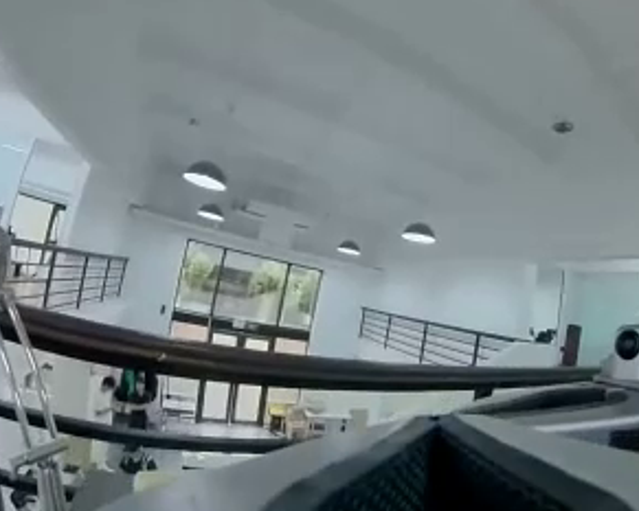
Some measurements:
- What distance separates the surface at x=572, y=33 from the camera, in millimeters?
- approx. 1923 mm
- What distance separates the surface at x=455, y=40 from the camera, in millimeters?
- approx. 2607 mm
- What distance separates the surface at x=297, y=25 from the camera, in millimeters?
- approx. 3085 mm
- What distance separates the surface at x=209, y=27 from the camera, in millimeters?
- approx. 3370 mm
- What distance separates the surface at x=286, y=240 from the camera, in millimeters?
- approx. 7376 mm
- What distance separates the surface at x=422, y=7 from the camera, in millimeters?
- approx. 2388 mm
